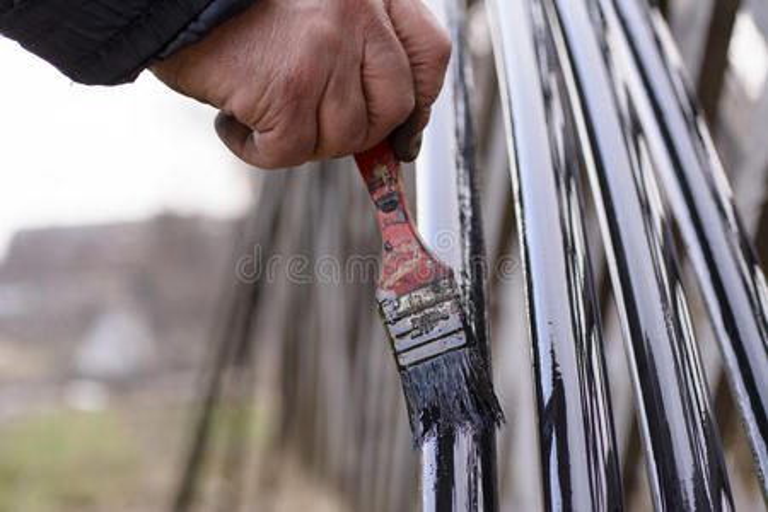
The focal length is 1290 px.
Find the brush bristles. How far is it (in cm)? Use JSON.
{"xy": [449, 395], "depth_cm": 55.9}
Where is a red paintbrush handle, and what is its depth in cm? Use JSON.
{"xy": [396, 226], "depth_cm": 61.4}
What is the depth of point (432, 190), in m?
0.59
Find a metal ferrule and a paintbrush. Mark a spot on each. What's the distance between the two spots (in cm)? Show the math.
Metal ferrule: pixel (424, 321), depth: about 57.5 cm
Paintbrush: pixel (424, 316), depth: about 57.6 cm
Gap in the image plane: about 0.2 cm
Depth gap = 57.6 - 57.5 = 0.1 cm
Distance = sqrt(gap in the image plane^2 + depth gap^2) = sqrt(0.2^2 + 0.1^2) = 0.2 cm
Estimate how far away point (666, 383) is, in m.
0.54
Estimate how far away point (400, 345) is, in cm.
57.9
